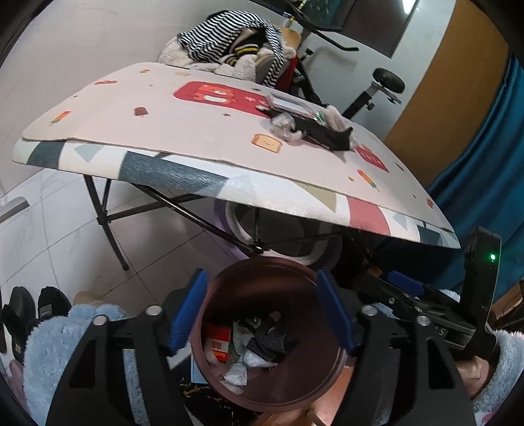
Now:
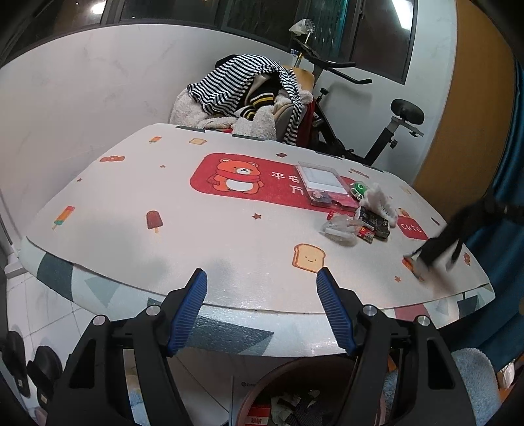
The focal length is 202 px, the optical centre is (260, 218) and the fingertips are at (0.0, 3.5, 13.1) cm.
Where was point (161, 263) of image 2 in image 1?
[143, 133]
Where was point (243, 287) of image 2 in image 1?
[206, 147]
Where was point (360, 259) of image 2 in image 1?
[315, 155]
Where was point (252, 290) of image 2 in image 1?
[213, 148]
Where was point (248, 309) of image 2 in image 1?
[207, 159]
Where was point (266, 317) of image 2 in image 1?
[223, 167]
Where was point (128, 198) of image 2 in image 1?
[119, 101]
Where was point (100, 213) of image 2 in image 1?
[93, 110]
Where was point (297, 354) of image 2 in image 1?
[249, 202]
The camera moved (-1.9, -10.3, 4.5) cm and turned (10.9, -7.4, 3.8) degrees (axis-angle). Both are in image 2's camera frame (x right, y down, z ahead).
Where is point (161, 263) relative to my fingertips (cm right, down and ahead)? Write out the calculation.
Same point in image 1: (143, 133)
Lens distortion: too large to triangulate
Depth: about 18.9 cm
Right of the camera: about -10.3 cm
Down from the camera: about 4.8 cm
Offset = (right, down, depth) - fingertips = (-10.3, 4.8, 18.9) - (0.0, 3.5, 13.1) = (-10.3, 1.3, 5.8) cm
Would the fingertips close on that exact spot? no
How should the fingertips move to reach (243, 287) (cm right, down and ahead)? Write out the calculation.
Same point in image 1: (206, 147)
Lens distortion: too large to triangulate
Depth: about 18.9 cm
Right of the camera: about -1.7 cm
Down from the camera: about 6.8 cm
Offset = (right, down, depth) - fingertips = (-1.7, 6.8, 18.9) - (0.0, 3.5, 13.1) = (-1.7, 3.3, 5.8) cm
Would the fingertips close on that exact spot? no
